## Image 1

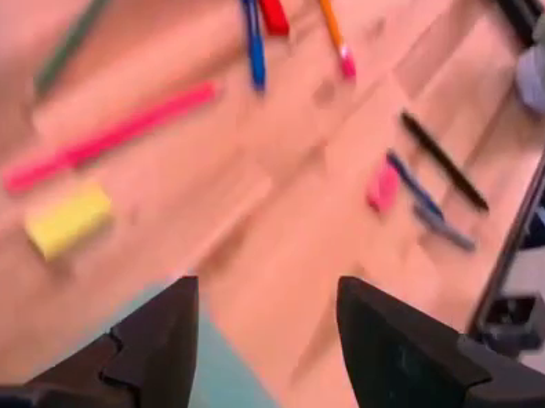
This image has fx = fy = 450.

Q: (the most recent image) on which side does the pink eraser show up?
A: right
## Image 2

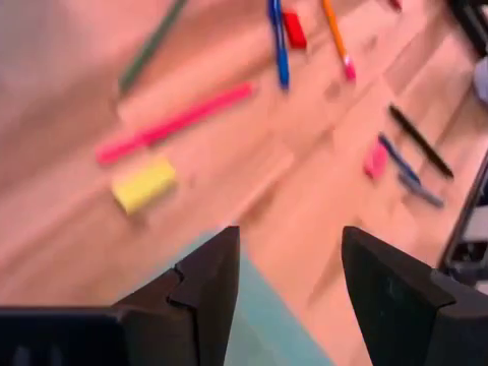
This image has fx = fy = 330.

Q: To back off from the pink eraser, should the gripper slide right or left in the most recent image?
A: left
